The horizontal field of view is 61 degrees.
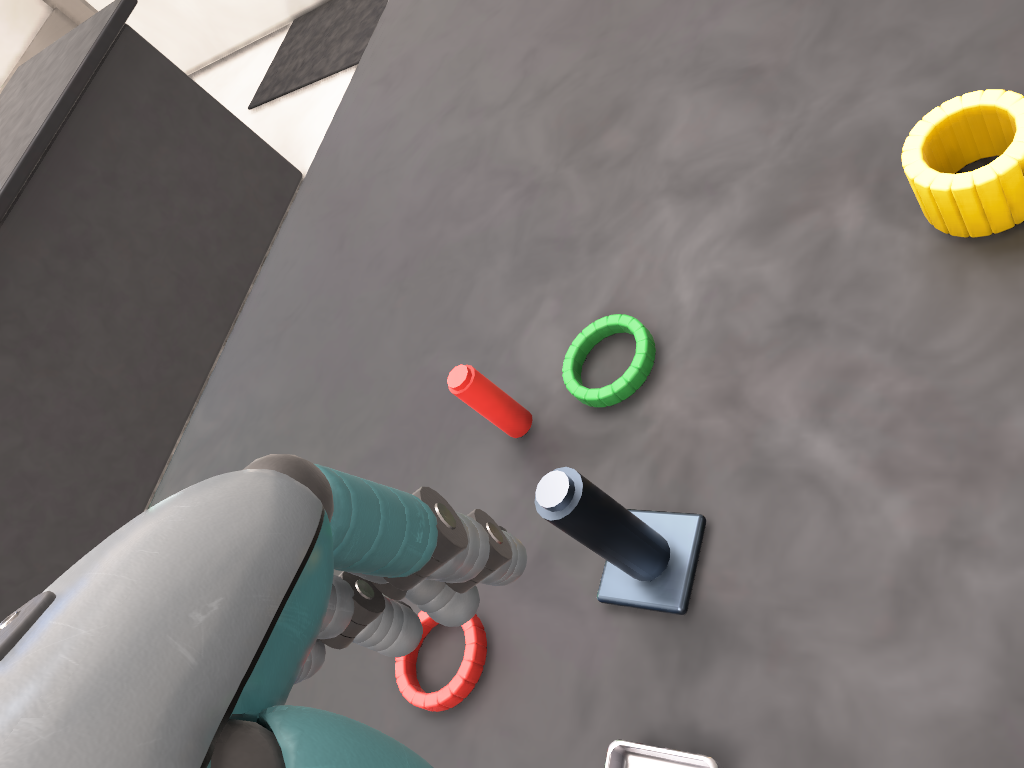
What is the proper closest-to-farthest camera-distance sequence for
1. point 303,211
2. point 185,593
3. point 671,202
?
1. point 185,593
2. point 671,202
3. point 303,211

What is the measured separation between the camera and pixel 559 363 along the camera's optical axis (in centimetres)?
56.7

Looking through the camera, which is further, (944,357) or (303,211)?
(303,211)

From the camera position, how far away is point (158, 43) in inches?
167.82

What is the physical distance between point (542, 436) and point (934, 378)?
8.91 inches

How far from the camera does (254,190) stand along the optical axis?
2.87 m

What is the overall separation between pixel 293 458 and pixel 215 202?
2.83 metres

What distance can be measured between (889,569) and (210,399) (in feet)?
2.09

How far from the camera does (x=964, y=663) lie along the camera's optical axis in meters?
0.35

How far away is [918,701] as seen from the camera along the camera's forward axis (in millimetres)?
349

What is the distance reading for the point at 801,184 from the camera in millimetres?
517

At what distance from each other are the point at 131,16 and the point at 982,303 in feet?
14.97

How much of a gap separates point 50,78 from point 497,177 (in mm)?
2403

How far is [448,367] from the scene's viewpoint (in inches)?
24.95

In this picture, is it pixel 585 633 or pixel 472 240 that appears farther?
pixel 472 240

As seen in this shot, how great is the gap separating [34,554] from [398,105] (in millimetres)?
1974

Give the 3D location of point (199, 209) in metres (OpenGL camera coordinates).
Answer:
(-0.970, 0.541, -2.717)

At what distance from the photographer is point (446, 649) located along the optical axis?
0.51m

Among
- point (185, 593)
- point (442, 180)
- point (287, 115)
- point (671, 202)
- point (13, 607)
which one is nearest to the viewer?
point (185, 593)

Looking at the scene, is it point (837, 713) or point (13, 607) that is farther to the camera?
point (13, 607)

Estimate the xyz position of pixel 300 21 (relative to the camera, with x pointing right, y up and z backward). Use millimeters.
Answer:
(-916, 1570, -3792)

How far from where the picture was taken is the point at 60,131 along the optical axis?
2409 millimetres

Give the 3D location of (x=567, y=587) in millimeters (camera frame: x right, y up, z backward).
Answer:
(30, -111, -478)
